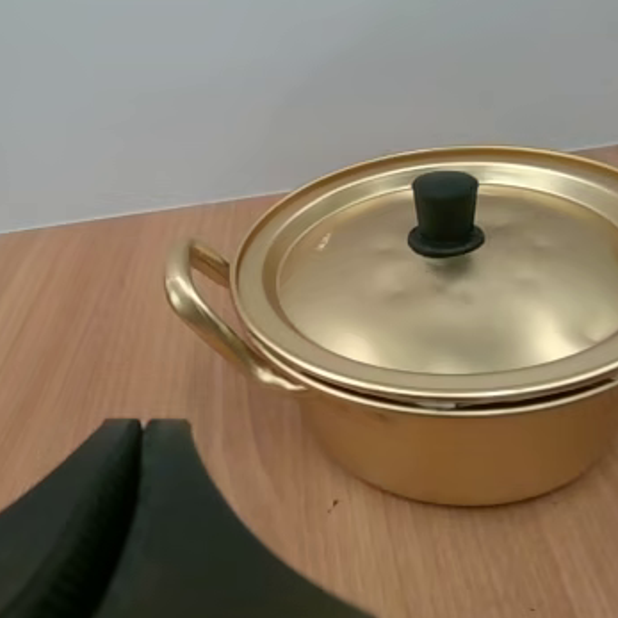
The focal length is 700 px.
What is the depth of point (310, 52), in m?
0.439
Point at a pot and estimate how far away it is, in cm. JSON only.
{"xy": [463, 310], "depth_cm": 23.4}
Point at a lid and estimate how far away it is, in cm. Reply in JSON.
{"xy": [476, 275], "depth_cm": 24.6}
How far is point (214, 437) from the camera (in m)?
0.309
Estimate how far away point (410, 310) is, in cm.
24.1
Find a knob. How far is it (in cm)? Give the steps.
Location: (444, 232)
Endpoints: (446, 171), (446, 257)
Apparent size = 257 - 171 = 86 px
True size: about 3.2 cm
Depth = focal length * true size / apparent size = 700 * 3.2 / 86 = 26.0 cm
